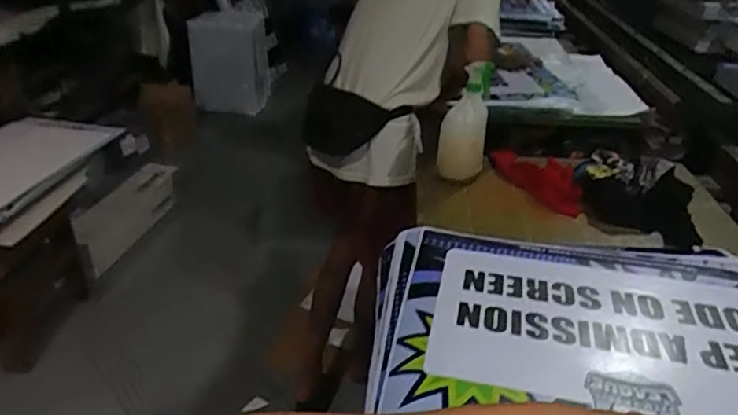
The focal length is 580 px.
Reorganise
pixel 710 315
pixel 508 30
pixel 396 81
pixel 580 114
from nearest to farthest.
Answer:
1. pixel 710 315
2. pixel 396 81
3. pixel 580 114
4. pixel 508 30

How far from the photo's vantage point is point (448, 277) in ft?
2.94

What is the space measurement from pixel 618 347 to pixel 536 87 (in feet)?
3.58

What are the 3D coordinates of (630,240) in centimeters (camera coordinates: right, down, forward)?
(47.0, 5.9, 104.8)

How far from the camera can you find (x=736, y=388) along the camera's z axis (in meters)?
0.72

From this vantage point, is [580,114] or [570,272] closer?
[570,272]

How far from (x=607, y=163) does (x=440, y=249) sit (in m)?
0.45

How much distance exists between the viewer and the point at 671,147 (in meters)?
1.56

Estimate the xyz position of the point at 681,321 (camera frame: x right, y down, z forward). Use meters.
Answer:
(0.436, 0.160, 0.813)

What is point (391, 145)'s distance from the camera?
1.37 metres

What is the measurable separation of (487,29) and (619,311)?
2.427 feet

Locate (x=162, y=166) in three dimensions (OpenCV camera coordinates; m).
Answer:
(-0.913, -0.183, 2.576)

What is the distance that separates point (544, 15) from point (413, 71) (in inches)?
50.26

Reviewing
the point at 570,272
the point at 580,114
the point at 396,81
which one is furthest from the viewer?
the point at 580,114

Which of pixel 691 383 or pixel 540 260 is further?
pixel 540 260

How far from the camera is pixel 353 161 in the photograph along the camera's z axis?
140.8 centimetres

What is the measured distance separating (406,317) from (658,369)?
0.33 metres

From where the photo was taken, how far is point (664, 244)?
1.03 metres

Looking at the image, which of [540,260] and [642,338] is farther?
[540,260]

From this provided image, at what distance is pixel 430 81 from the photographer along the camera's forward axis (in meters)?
1.35

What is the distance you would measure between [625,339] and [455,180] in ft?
1.76

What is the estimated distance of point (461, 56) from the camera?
1335mm

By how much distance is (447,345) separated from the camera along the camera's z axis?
0.78 metres
